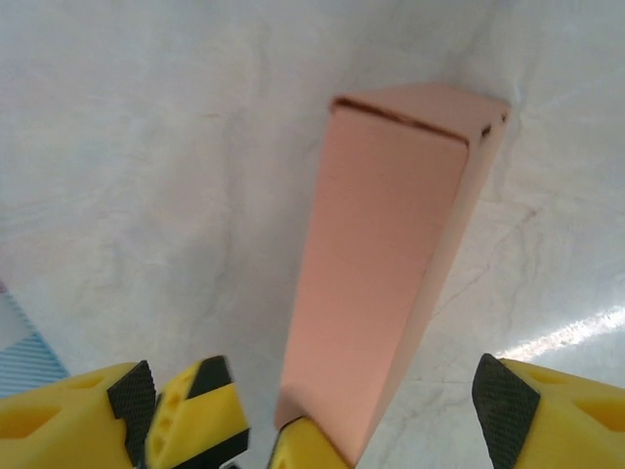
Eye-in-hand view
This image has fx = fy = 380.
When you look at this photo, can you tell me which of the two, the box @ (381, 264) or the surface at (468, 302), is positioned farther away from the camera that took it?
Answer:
the surface at (468, 302)
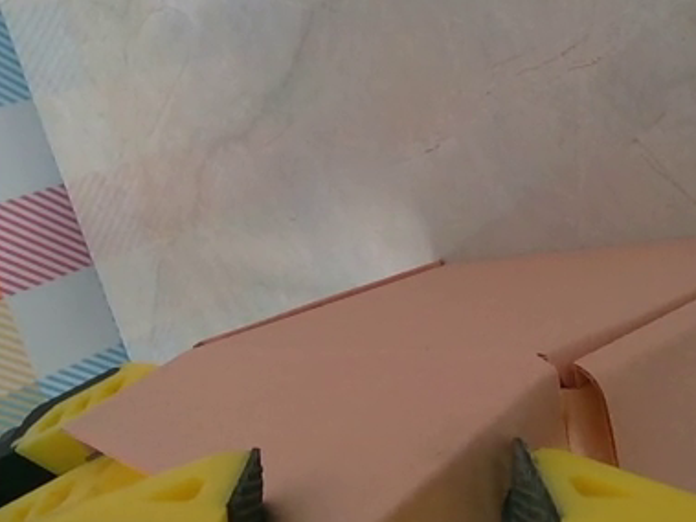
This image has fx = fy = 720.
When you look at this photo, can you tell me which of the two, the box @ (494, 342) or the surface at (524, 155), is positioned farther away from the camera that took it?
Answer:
the surface at (524, 155)
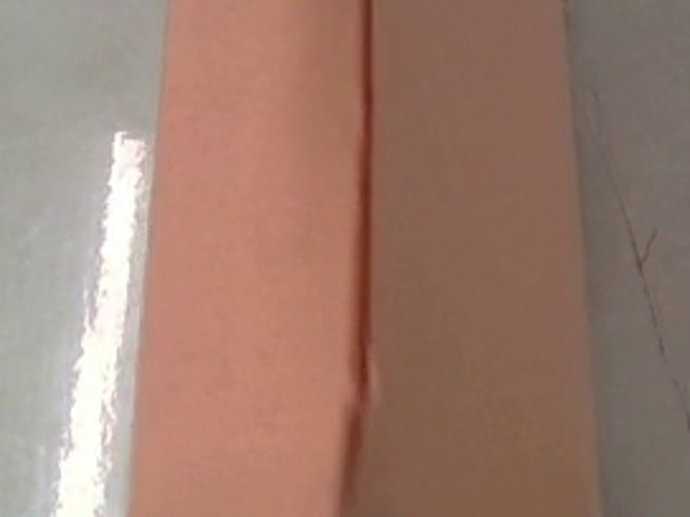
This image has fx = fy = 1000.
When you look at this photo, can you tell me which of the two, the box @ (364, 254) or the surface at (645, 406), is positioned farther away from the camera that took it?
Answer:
the surface at (645, 406)
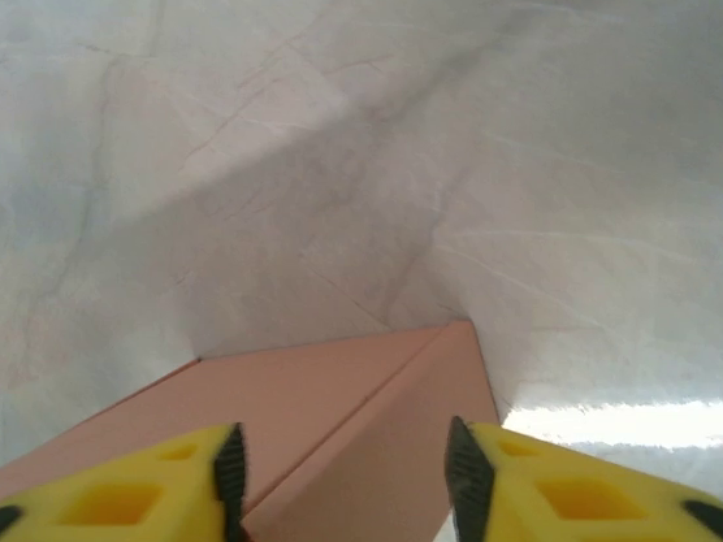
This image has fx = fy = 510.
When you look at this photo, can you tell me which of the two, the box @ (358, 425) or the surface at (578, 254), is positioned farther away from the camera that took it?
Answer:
the surface at (578, 254)
